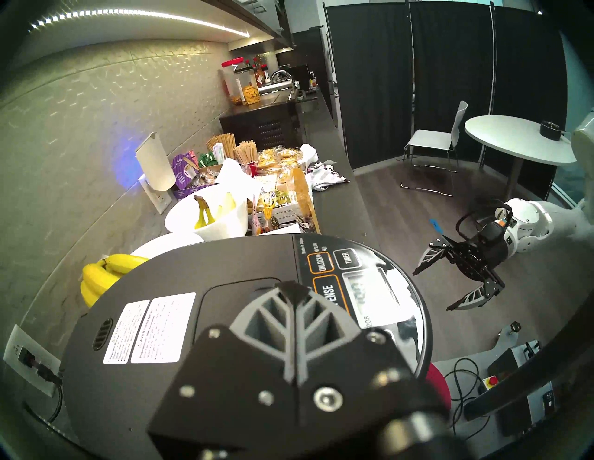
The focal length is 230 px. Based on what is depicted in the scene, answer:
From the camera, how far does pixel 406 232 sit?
1.912m

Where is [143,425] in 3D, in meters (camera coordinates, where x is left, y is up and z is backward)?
(0.084, -0.107, -0.095)

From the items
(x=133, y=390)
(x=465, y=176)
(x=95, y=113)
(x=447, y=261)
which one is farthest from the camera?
(x=465, y=176)

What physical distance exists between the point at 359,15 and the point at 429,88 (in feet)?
3.854

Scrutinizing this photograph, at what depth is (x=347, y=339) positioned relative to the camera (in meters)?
0.076

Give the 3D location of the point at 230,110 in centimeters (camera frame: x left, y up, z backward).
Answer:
(34.1, 61.9, -110.9)

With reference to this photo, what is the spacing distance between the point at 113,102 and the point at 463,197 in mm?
2758

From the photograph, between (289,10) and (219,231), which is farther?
(289,10)

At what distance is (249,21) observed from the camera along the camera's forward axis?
2.060 feet

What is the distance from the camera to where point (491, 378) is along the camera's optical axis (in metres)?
0.803

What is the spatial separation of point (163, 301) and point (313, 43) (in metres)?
4.548

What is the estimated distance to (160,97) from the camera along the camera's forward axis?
2.179 feet

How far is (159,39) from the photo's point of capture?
63.1cm

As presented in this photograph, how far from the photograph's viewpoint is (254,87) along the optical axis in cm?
110.6

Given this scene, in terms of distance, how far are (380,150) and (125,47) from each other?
3043 mm

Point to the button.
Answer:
(328,296)

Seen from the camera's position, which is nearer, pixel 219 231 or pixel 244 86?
pixel 219 231

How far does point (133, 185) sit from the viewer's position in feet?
1.799
